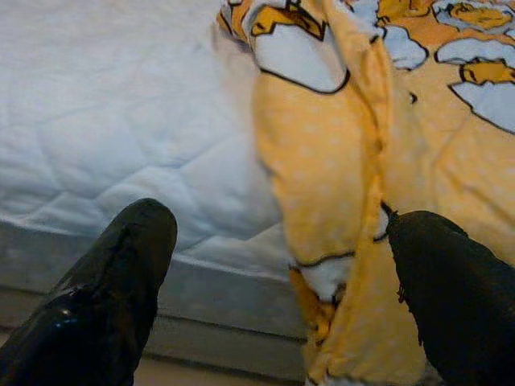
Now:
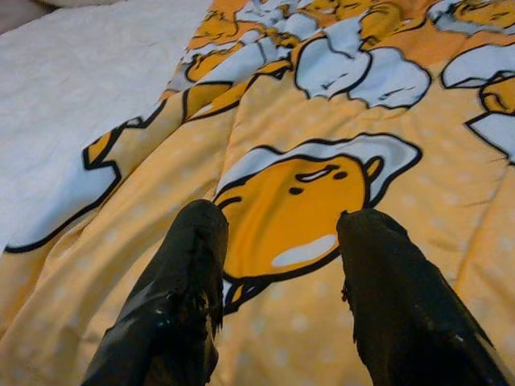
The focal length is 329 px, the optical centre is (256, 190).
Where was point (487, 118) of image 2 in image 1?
[463, 84]
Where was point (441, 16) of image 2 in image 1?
[441, 11]
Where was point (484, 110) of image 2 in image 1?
[461, 79]
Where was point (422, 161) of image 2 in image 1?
[416, 103]
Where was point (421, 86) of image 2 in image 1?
[420, 58]
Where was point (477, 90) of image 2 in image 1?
[459, 66]
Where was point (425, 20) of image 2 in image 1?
[428, 12]
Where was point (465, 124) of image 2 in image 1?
[448, 86]
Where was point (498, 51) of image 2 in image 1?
[478, 43]
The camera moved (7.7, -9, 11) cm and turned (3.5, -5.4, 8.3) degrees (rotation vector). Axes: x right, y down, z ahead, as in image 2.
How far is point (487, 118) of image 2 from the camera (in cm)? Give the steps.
Match in image 1: (463, 84)
Lens distortion: small
With the camera's turn undone = (463, 84) rotated by (-3.5, 5.4, -8.3) degrees = (487, 68)
Disparity in y = 68 - 118 = -50 px
Pixels from centre = 68 - 190 = -122 px
Depth = (focal length * move down - pixels from centre * move ahead) / disparity = (329 * (-9) - (-122) * 11) / (-50) = (-2961 - (-1342)) / (-50) = -1619 / (-50) = 32.4 cm
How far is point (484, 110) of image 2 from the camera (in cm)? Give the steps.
Match in image 1: (461, 79)
Lens distortion: small
With the camera's turn undone = (461, 79) rotated by (-3.5, 5.4, -8.3) degrees = (483, 63)
Disparity in y = 63 - 110 = -47 px
Pixels from centre = 63 - 190 = -127 px
Depth = (focal length * move down - pixels from centre * move ahead) / disparity = (329 * (-9) - (-127) * 11) / (-47) = (-2961 - (-1397)) / (-47) = -1564 / (-47) = 33.3 cm
